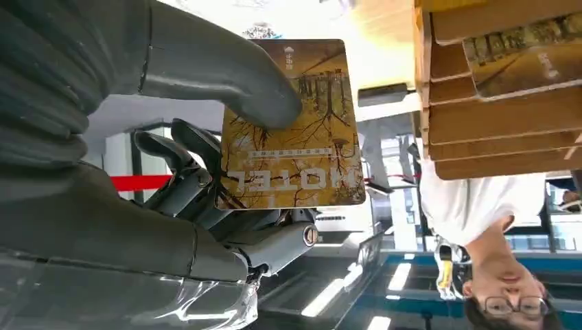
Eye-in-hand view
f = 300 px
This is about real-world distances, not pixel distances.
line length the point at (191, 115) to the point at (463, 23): 3.29 metres
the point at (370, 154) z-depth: 3.66 metres
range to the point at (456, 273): 1.90 metres
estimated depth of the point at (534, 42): 0.14 metres
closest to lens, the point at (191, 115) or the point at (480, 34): the point at (480, 34)
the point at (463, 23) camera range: 0.15 metres
